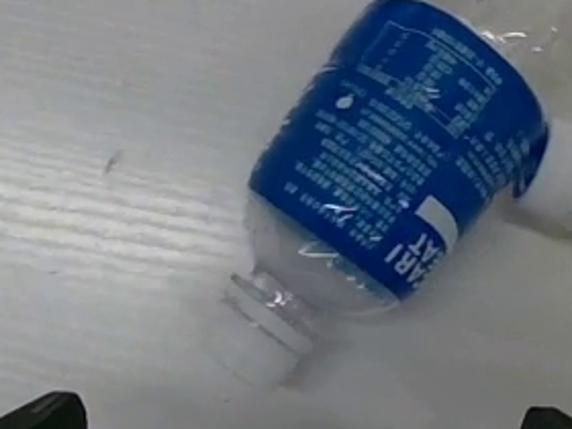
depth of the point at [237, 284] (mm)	237
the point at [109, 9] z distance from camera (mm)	275
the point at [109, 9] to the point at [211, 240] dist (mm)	82
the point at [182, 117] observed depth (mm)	273
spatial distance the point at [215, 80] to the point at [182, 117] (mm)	16
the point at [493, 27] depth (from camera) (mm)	284
